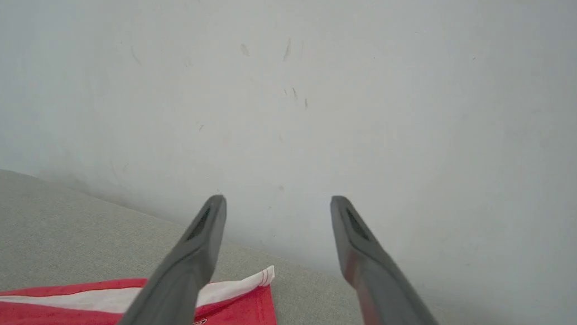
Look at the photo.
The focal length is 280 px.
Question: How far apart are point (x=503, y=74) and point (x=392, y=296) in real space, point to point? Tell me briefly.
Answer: Best guess: 0.354 metres.

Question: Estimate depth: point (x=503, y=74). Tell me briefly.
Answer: Somewhere near 0.317 metres.

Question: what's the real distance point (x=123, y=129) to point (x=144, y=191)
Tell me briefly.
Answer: Approximately 0.132 metres.

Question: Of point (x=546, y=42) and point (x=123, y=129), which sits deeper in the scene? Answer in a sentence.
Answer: It's point (x=123, y=129).

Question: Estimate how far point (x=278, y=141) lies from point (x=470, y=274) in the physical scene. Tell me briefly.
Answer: Approximately 0.350 metres.

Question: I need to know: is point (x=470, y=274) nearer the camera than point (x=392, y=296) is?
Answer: No.

